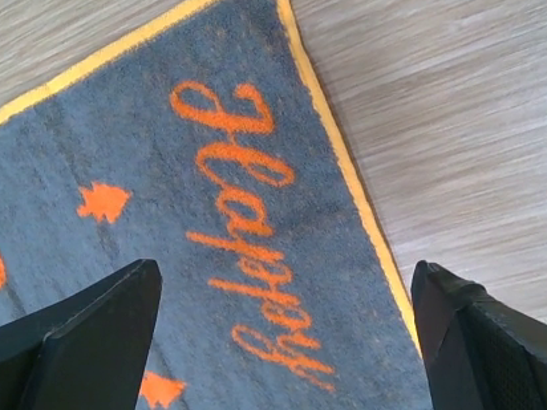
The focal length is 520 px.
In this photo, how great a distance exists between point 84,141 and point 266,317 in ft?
0.463

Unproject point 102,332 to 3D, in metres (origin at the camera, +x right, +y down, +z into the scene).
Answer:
(-0.035, 0.026, 0.109)

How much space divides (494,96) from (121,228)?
0.209m

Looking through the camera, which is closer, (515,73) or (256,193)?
(515,73)

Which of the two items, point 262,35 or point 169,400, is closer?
point 262,35

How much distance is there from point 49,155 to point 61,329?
236 millimetres

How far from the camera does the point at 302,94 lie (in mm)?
249

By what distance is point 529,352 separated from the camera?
0.084 metres

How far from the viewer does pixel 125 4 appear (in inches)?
10.50

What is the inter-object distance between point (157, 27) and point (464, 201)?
0.173m

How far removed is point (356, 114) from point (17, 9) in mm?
194

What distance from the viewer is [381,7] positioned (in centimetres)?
22.9

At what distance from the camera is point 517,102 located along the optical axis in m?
0.221

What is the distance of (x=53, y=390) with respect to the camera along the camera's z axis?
3.45 inches

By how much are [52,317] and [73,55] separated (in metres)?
0.220

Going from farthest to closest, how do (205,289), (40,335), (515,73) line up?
(205,289) → (515,73) → (40,335)

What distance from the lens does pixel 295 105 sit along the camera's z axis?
252mm

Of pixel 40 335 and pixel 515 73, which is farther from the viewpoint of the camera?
pixel 515 73

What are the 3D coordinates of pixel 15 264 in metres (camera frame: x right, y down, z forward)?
(-0.163, 0.038, 0.333)

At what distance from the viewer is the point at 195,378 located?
1.020 ft

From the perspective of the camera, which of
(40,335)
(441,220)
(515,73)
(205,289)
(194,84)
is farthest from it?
(205,289)

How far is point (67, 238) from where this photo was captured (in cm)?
31.5

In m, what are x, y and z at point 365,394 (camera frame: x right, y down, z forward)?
(0.050, 0.103, 0.278)
